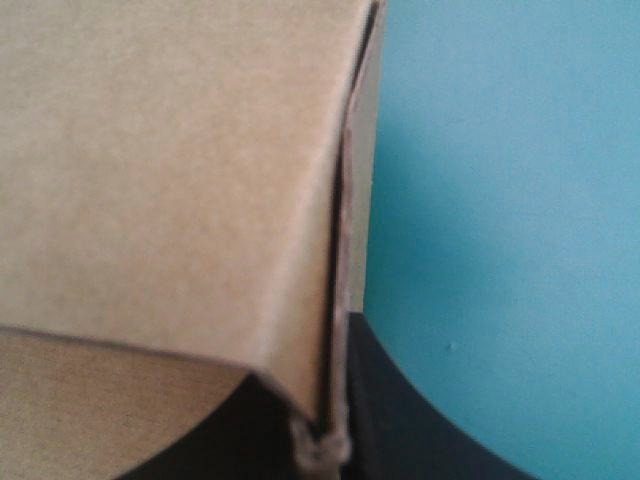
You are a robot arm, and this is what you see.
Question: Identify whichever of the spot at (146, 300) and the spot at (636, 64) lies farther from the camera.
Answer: the spot at (636, 64)

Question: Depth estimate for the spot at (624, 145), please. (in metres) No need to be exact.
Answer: about 0.22 m

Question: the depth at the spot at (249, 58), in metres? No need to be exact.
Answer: about 0.10 m

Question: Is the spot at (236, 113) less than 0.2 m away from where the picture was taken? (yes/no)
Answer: yes

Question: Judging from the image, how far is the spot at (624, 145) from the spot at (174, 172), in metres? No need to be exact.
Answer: about 0.21 m

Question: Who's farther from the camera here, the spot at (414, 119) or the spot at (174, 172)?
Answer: the spot at (414, 119)

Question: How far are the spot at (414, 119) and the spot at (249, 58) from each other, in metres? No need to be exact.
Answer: about 0.15 m

